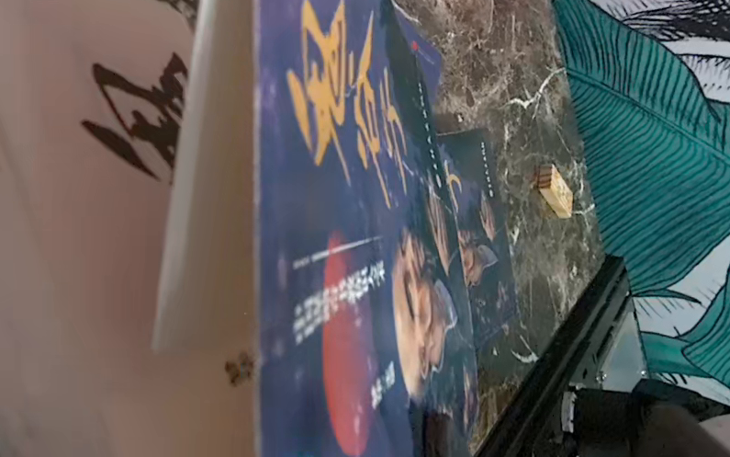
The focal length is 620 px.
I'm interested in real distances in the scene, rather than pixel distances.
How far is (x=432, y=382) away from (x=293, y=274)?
119 mm

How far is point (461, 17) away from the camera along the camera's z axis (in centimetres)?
55.6

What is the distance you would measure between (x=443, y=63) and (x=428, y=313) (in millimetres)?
337

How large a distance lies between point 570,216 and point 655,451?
677 millimetres

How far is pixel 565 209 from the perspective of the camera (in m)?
0.70

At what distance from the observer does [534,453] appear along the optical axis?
586mm

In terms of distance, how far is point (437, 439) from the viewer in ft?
0.62

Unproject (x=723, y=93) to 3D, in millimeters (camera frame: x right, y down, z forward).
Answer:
(442, -160, 762)

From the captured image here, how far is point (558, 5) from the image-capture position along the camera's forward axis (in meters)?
0.83

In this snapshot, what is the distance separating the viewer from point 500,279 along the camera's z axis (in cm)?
51.9

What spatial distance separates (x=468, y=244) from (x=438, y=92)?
121mm

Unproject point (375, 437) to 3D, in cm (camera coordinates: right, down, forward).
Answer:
(0.1, 3.6, 13.0)

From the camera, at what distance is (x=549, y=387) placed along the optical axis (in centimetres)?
65.1

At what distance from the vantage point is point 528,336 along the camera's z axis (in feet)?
2.04

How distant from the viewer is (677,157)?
32.20 inches

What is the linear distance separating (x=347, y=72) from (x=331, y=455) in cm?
6.3

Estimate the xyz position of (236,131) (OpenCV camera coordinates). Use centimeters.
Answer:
(-1.7, -1.2, 8.1)
